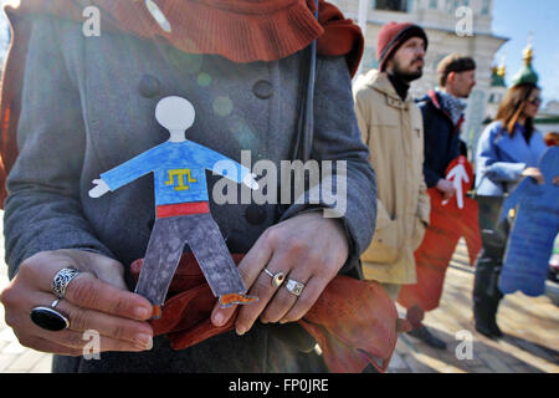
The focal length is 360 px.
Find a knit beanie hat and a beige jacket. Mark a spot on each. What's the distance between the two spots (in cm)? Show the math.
Knit beanie hat: at (396, 40), depth ≈ 165.3 cm
Beige jacket: at (394, 178), depth ≈ 155.1 cm
Offset in the image plane ≈ 63.3 cm
Depth offset = 165.3 - 155.1 = 10.2 cm
Total distance = √(offset in the image plane² + depth offset²) = √(63.3² + 10.2²) = 64.1 cm
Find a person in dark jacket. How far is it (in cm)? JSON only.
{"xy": [442, 146], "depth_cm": 191.6}
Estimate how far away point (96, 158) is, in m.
0.636
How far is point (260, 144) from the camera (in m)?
0.696
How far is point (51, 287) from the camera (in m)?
0.538
